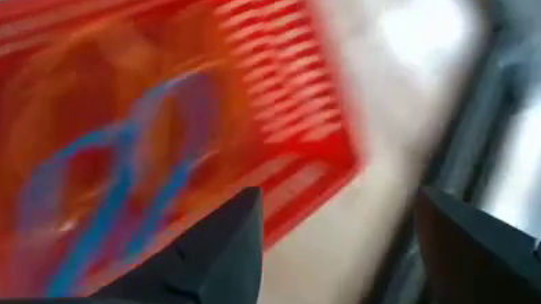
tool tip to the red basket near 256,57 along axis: 12cm
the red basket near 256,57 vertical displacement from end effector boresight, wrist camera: 1cm up
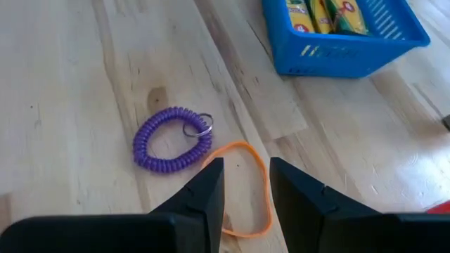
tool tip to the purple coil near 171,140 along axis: 6cm
